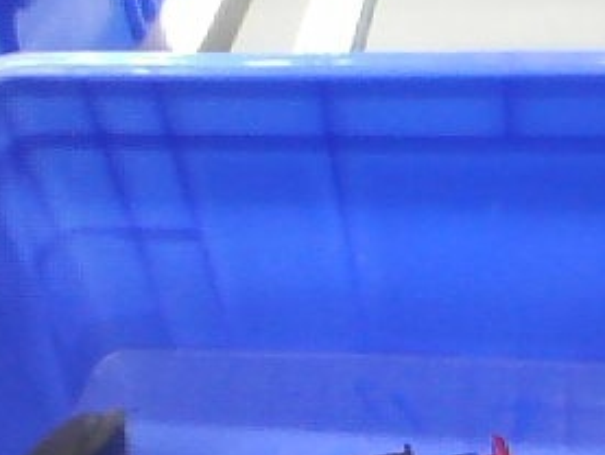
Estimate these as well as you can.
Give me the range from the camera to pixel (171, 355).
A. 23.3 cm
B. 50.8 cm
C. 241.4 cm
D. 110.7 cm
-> B
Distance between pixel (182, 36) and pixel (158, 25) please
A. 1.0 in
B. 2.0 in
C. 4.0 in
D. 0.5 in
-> A
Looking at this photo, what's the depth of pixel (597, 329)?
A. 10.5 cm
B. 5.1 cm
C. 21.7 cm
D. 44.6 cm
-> D
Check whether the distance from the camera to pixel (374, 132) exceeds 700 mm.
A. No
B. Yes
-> A
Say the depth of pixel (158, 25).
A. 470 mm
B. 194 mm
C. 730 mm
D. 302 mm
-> C
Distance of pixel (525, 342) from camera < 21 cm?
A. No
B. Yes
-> A
